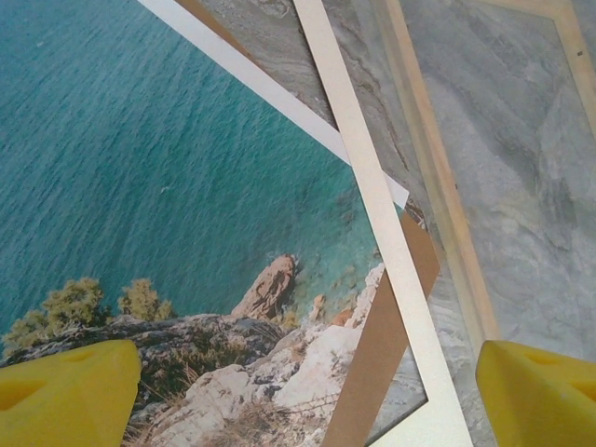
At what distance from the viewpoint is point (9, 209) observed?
14.9 cm

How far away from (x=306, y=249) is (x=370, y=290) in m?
0.05

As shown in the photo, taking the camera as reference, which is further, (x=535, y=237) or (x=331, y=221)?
(x=535, y=237)

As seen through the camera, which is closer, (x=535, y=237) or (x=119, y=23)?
(x=119, y=23)

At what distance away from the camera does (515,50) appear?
394 mm

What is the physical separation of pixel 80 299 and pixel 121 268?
0.79 inches

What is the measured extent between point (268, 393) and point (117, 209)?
0.383 feet

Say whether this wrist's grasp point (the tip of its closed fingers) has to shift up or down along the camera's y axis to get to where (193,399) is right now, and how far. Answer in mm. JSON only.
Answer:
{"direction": "down", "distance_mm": 46}

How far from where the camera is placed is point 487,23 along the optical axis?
1.237 ft

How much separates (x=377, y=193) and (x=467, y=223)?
92mm

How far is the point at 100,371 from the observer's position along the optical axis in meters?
0.08

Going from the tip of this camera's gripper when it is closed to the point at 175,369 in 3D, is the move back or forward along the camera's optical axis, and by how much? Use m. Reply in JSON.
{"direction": "forward", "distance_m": 0.074}

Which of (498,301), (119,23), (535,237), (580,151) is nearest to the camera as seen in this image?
(119,23)

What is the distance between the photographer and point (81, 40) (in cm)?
17.7

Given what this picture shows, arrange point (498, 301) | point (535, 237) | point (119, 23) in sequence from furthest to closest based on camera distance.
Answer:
point (535, 237)
point (498, 301)
point (119, 23)

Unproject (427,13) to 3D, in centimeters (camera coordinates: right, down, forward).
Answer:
(11.4, -19.2, 32.9)

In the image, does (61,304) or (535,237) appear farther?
(535,237)

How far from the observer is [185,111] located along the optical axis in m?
0.20

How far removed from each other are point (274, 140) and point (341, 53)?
99 mm

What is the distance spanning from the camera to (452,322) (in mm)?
258

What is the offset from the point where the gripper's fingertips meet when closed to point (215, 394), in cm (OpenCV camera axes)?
(-4.3, 4.6, 8.0)

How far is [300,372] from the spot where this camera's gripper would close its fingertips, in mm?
112

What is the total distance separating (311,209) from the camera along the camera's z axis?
8.70 inches

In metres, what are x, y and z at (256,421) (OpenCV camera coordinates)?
(-0.023, 0.097, 0.179)

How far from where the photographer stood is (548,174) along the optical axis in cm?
37.1

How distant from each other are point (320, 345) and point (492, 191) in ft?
0.71

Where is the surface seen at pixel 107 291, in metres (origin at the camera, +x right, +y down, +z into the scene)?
(-0.086, 0.030, 0.160)
